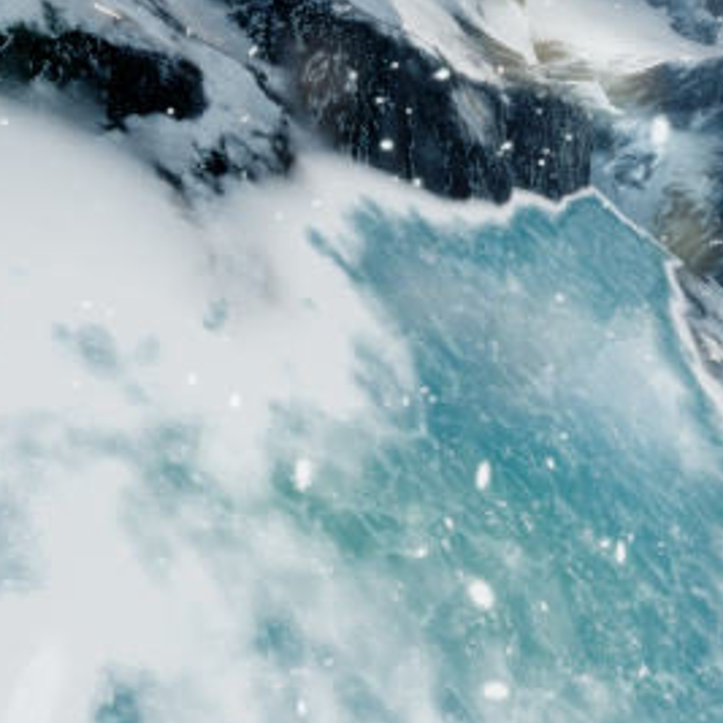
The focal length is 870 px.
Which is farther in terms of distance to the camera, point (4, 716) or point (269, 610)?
point (269, 610)

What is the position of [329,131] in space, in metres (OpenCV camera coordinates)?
(-0.38, -2.72, 10.13)

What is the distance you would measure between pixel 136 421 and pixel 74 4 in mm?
3885

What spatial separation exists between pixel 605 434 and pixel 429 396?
3.61m

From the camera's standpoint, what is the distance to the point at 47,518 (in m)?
5.37

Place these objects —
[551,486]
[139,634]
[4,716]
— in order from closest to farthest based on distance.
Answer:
1. [4,716]
2. [139,634]
3. [551,486]

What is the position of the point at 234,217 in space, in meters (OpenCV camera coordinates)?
(-1.08, -1.30, 7.84)

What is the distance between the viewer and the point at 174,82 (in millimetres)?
8092

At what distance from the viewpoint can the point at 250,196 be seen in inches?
325

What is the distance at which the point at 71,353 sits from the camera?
606cm

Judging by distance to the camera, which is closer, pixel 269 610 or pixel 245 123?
pixel 269 610

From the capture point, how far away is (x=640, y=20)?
28998mm

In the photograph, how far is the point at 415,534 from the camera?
292 inches

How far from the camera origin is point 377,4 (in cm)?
1311

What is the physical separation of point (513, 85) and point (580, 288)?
4123mm

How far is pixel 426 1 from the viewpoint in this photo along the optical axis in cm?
1702

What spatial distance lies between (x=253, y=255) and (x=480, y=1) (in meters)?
17.5

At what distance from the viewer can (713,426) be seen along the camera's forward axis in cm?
1405

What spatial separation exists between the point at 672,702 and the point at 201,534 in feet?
16.4

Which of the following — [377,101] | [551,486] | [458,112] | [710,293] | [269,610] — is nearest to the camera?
[269,610]

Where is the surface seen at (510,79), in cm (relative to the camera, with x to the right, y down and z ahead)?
(277, -529, 1554)

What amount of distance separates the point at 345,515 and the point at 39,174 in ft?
10.9

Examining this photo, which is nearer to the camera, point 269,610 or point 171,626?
point 171,626
